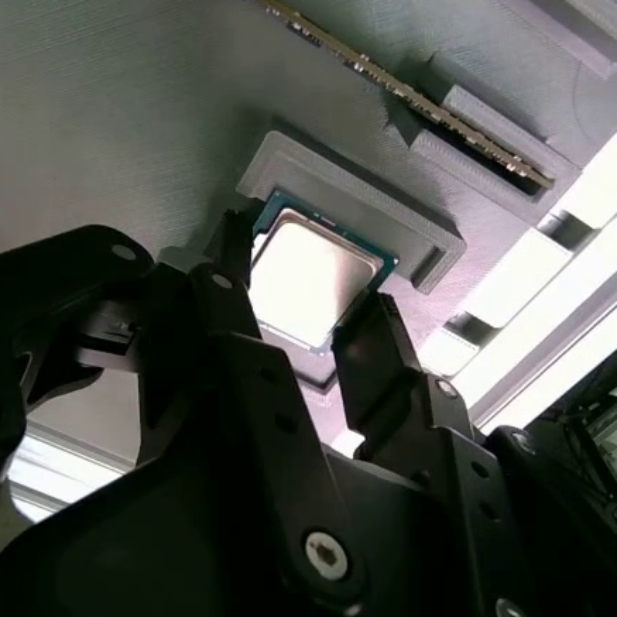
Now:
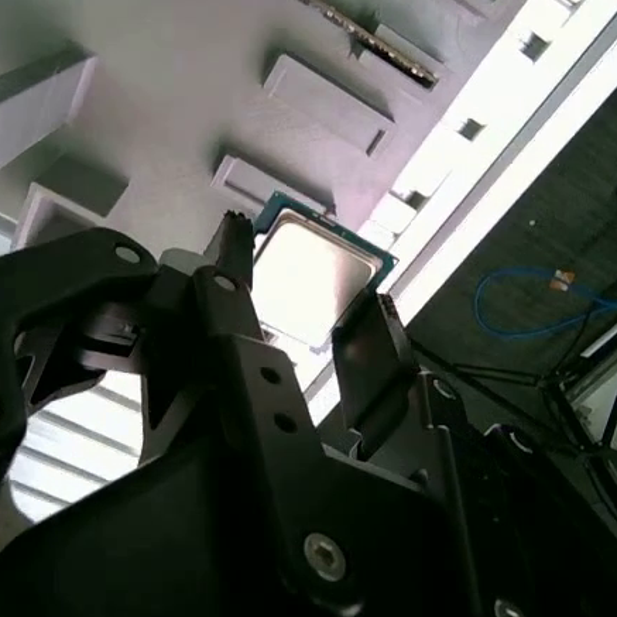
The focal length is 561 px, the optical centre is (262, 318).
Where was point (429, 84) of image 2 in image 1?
[536, 188]
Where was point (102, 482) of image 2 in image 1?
out of view
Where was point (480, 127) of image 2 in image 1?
[590, 233]
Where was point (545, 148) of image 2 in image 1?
out of view
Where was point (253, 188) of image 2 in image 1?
hidden
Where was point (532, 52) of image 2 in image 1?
out of view
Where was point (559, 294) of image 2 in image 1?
hidden
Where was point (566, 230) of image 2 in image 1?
hidden
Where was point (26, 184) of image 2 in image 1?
out of view
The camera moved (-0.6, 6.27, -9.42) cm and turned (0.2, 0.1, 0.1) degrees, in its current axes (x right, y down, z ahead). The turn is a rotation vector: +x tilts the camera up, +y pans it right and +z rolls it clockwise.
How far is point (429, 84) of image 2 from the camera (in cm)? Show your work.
Same point in image 1: (536, 188)
Lens distortion: small
Without the rotation = (536, 188) rotated by (-0.2, -0.1, -0.1) degrees = (534, 190)
Parallax in y = 190 - 84 = 106 px
Pixels from centre = 190 - 318 = -128 px
Depth = (focal length * move down - pixels from centre * move ahead) / parallax = (561 * 6.27 - (-128) * (-9.42)) / 106 = (3517.47 - 1205.76) / 106 = 2311.71 / 106 = 21.8 cm
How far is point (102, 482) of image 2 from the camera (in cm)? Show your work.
Same point in image 1: out of view, so can't triangulate
Estimated depth ~ 40.0 cm
